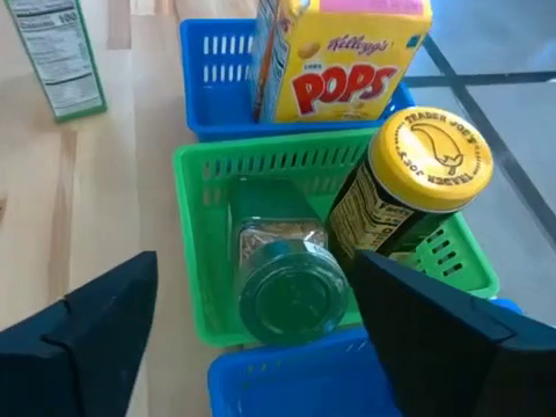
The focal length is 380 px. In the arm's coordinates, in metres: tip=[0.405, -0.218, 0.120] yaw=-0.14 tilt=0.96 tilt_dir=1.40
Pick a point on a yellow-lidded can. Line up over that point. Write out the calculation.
Yellow-lidded can: at (416, 184)
Where the gripper would land: (249, 324)
Error right in the image ~ 0.065 m
Error up in the image ~ 0.047 m
Image right, in the arm's axes = (cos(yaw), sin(yaw)) = (cos(-0.14), sin(-0.14)) = (0.990, -0.140)
Image up, in the arm's axes = (-sin(yaw), cos(yaw)) = (0.140, 0.990)
Move = error right * image right + error up * image up = 0.065 * (0.990, -0.140) + 0.047 * (0.140, 0.990) = (0.071, 0.037) m
Goal = tip + move = (0.405, -0.218) + (0.071, 0.037) = (0.476, -0.181) m
Distance to move = sqrt(0.071**2 + 0.037**2) = 0.080 m
Lined up before moving (within 0.02 m)? 0.080 >= 0.02, so no
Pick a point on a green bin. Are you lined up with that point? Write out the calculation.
Green bin: at (206, 220)
Where the gripper would land: (249, 324)
Error right in the image ~ -0.021 m
Error up in the image ~ 0.091 m
Image right, in the arm's axes = (cos(yaw), sin(yaw)) = (cos(-0.14), sin(-0.14)) = (0.990, -0.140)
Image up, in the arm's axes = (-sin(yaw), cos(yaw)) = (0.140, 0.990)
Move = error right * image right + error up * image up = -0.021 * (0.990, -0.140) + 0.091 * (0.140, 0.990) = (-0.008, 0.093) m
Goal = tip + move = (0.405, -0.218) + (-0.008, 0.093) = (0.397, -0.125) m
Distance to move = sqrt((-0.008)**2 + 0.093**2) = 0.093 m
Lined up (within 0.02 m)? 0.093 >= 0.02, so no
